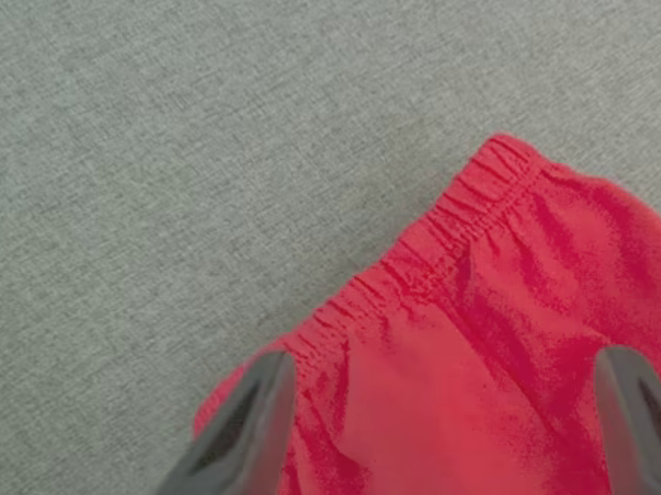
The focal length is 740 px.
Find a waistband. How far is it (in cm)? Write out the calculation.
Pixel: (500, 171)
Opposite edges: (312, 358), (529, 147)
Size in the image = sqrt((529 - 312)^2 + (358 - 147)^2) = 303 px
Real size ≈ 7.9 cm
Depth = focal length * real size / size in the image = 740 * 7.9 / 303 = 19.3 cm
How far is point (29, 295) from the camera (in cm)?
19.4
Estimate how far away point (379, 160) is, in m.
0.236
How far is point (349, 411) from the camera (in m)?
0.167
